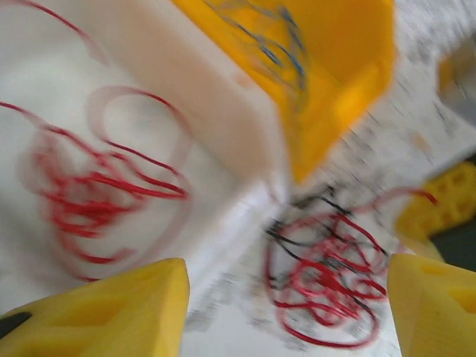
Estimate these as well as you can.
Suppose the image were accidentally flipped top-to-bottom. On which side of centre would the yellow plastic bin seen at (340, 9) then be, right or left? Answer: Right.
If someone blew on the translucent white plastic bin seen at (157, 51) from the side facing the middle of the photo, which way would it drift in the image, right or left? Answer: Left.
